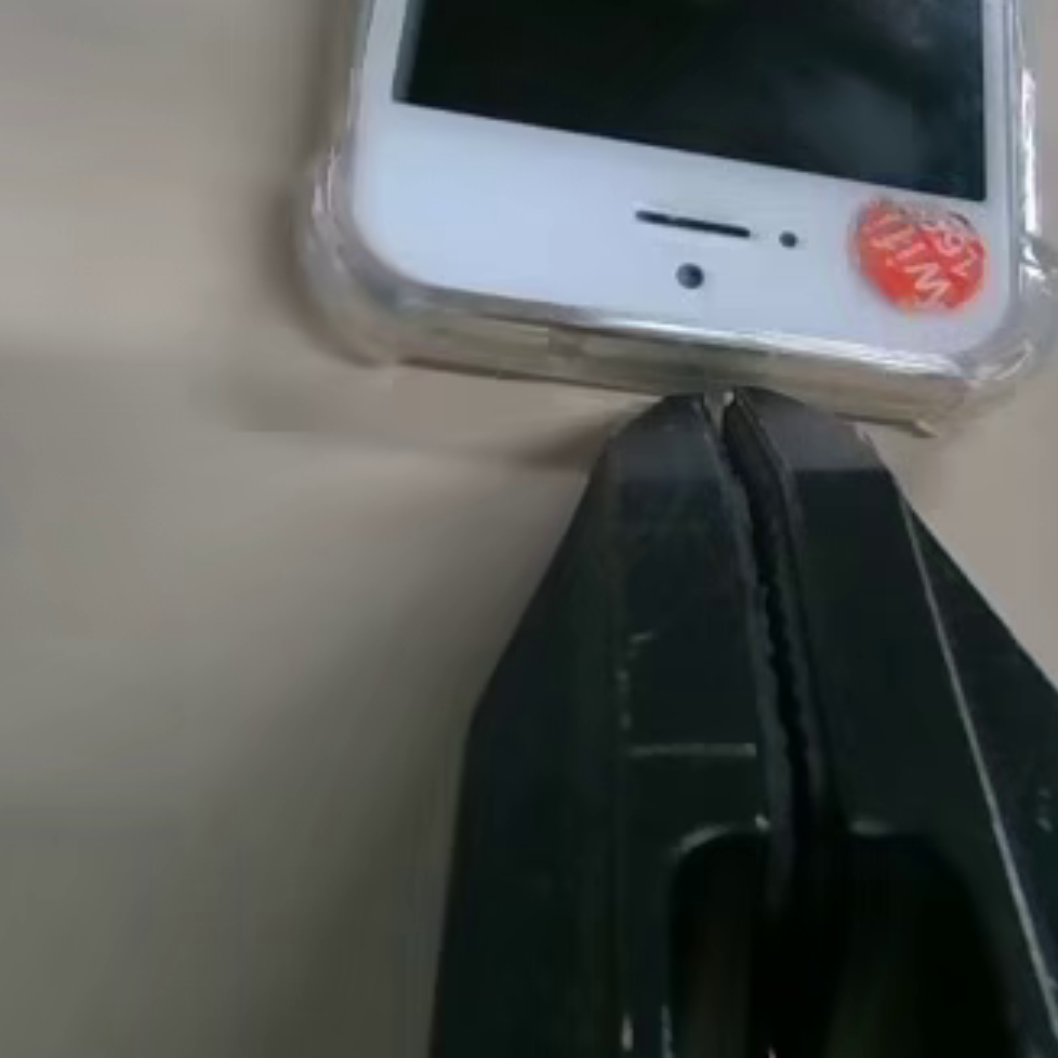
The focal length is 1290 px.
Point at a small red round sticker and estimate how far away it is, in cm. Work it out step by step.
Position in the image: (920, 251)
Edge pixels: (852, 245), (985, 278)
Apparent size = sqrt((985 - 852)^2 + (278 - 245)^2) = 137 px
Physical size ≈ 1.2 cm
Depth = focal length * physical size / apparent size = 1290 * 1.2 / 137 = 11.3 cm
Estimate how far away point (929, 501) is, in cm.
10.0
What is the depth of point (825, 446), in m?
0.090
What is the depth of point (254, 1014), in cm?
7.6
